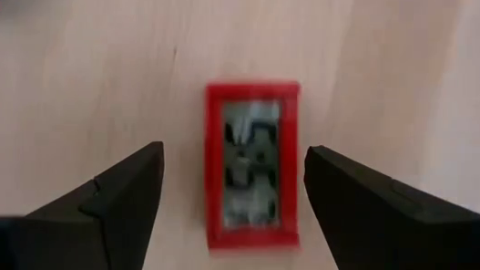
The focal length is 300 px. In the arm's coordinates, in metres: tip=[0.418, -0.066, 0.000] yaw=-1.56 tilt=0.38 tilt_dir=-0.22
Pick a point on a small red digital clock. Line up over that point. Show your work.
Small red digital clock: pixel (252, 160)
Spot straight below the gripper: (236, 153)
Error right in the picture ~ 0.006 m
Error up in the picture ~ -0.002 m
Picture right, in the arm's axes = (cos(yaw), sin(yaw)) = (cos(-1.56), sin(-1.56)) = (0.011, -1.000)
Picture up, in the arm's axes = (-sin(yaw), cos(yaw)) = (1.000, 0.011)
Move = error right * picture right + error up * picture up = 0.006 * (0.011, -1.000) + (-0.002) * (1.000, 0.011) = (-0.002, -0.006) m
New position = tip + move = (0.418, -0.066) + (-0.002, -0.006) = (0.416, -0.072) m
Distance to move = sqrt((-0.002)**2 + (-0.006)**2) = 0.006 m
Lined up before the move (within 0.02 m)? 0.006 < 0.02, so yes
